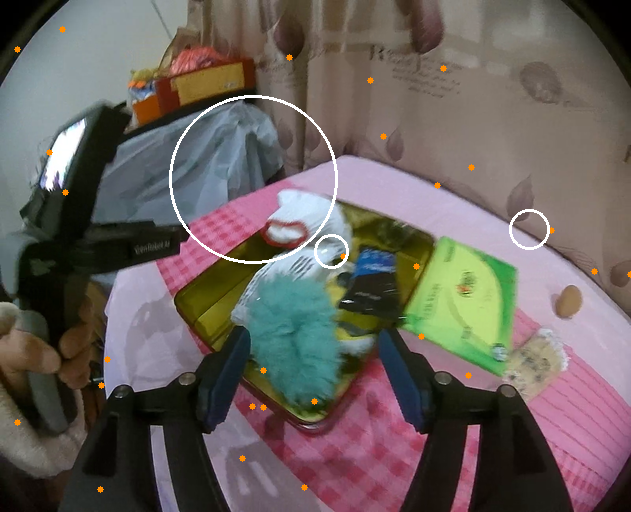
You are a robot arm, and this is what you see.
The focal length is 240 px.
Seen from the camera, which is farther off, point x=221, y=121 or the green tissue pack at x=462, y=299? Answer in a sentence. Point x=221, y=121, it's more distant.
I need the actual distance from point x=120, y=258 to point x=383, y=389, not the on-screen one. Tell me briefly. Roughly 21.3cm in a straight line.
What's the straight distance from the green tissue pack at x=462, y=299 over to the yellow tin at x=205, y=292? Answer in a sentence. It's about 23.9cm.
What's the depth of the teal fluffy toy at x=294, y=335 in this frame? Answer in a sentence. I'd say 15.8cm.
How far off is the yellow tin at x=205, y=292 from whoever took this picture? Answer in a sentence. It's 23.5cm away.
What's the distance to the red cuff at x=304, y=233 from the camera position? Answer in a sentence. It's 23.2cm away.
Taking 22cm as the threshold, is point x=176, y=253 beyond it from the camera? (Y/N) N
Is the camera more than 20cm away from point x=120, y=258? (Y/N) N
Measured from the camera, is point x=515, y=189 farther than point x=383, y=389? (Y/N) Y
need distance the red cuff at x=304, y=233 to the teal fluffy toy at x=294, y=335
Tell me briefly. 10.8cm or so.
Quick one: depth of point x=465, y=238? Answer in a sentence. It's about 32.2cm away.
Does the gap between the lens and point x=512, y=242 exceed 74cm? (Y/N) N
